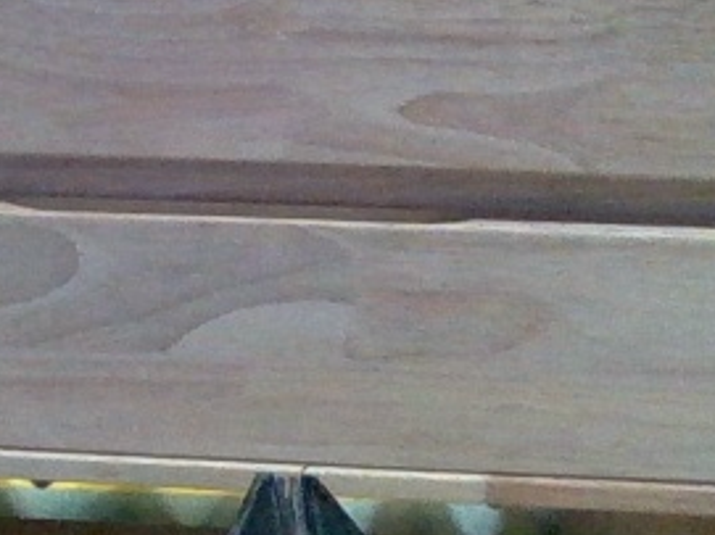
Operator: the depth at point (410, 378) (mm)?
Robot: 469
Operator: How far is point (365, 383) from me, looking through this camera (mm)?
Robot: 470
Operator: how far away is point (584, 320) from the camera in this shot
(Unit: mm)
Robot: 457
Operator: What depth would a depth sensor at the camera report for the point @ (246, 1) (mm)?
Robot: 374
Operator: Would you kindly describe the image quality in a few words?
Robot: Soft, grainy and low-resolution
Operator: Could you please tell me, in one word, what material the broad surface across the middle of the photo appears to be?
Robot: Wood
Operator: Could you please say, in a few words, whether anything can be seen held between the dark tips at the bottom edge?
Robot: Nothing visibly held
